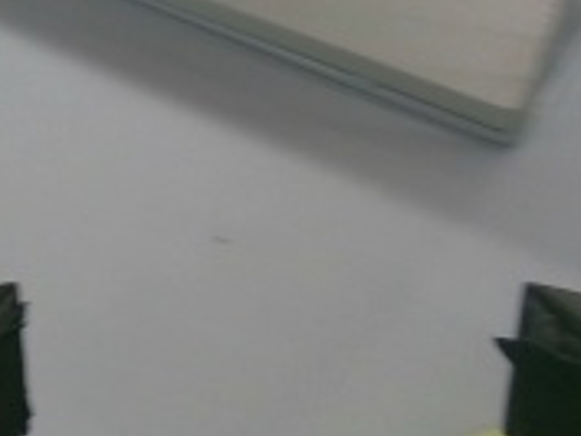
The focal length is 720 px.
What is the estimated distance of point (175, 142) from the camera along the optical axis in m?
0.263

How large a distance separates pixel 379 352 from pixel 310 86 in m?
0.114

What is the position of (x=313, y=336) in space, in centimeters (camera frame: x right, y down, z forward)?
(0.6, 3.5, 21.3)

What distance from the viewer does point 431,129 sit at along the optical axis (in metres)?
0.264

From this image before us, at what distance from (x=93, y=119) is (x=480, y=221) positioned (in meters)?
0.145

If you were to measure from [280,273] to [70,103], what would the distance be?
0.380 feet

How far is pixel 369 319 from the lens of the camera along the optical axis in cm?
21.7

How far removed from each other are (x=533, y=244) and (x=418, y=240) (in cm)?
3.5

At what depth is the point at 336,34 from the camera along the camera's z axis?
0.903 feet

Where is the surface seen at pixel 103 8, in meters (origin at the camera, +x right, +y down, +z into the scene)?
(-0.082, -0.091, 0.313)

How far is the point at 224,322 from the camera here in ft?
0.707

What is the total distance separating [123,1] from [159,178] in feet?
0.345

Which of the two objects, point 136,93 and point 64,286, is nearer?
point 64,286

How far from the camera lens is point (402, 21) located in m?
0.281

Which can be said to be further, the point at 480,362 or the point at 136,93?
the point at 136,93

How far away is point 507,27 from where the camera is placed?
277 millimetres

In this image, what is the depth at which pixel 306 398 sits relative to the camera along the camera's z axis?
0.201 meters

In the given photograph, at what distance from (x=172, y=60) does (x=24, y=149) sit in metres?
0.070

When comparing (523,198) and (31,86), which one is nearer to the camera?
(523,198)

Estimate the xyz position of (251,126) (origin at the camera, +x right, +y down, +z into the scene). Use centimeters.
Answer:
(-1.5, -3.3, 26.7)

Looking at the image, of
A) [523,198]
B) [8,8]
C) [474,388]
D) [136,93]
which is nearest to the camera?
[474,388]

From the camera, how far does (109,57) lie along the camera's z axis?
0.961 ft

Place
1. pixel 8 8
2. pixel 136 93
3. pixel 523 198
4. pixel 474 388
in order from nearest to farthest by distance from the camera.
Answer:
pixel 474 388 → pixel 523 198 → pixel 136 93 → pixel 8 8
